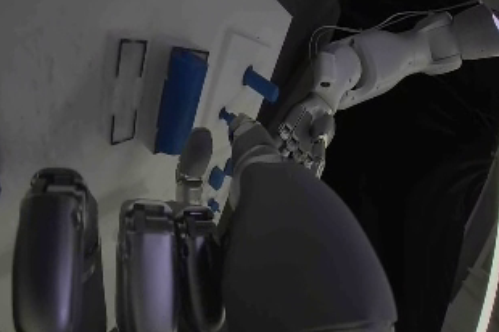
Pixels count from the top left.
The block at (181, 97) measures 0.025 m across.
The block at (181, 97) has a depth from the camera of 0.141 m.
